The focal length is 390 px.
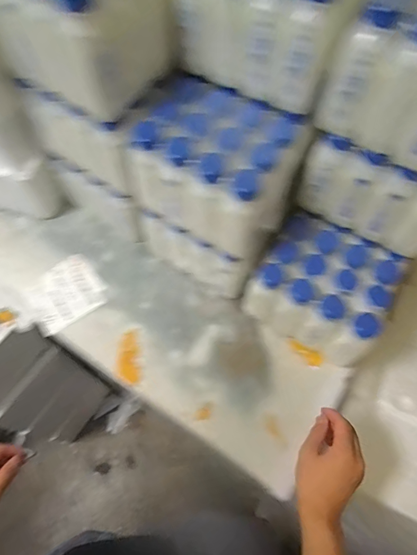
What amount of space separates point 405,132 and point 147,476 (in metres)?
1.23

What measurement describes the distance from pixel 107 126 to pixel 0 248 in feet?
1.31

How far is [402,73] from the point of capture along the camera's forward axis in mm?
406

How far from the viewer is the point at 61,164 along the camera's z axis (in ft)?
2.33

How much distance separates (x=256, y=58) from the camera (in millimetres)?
479

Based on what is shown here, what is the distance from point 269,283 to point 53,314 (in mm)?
404

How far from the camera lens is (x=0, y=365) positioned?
2.709 feet

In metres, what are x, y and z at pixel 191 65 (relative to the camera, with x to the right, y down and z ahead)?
(-0.023, -0.292, 0.536)

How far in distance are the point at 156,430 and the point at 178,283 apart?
78.7 centimetres

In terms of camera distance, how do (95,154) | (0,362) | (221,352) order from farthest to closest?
1. (0,362)
2. (221,352)
3. (95,154)

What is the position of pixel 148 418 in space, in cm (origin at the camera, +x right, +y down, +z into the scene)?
(-21.2, 49.7, 136.2)

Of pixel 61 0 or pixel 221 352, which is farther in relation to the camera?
pixel 221 352

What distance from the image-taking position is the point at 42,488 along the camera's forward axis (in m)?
1.27

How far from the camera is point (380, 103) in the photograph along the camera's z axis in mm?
443

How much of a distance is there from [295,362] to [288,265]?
186 mm

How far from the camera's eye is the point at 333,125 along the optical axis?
1.626 feet

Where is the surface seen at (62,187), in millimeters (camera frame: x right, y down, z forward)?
(-281, -175, 750)

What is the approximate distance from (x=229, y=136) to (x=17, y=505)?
1.34 meters

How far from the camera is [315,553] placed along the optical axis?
1.362 ft

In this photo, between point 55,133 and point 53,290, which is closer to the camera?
point 55,133

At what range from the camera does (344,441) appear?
0.49m

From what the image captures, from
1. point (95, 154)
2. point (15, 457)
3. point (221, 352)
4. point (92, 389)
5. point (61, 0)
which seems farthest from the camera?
point (92, 389)
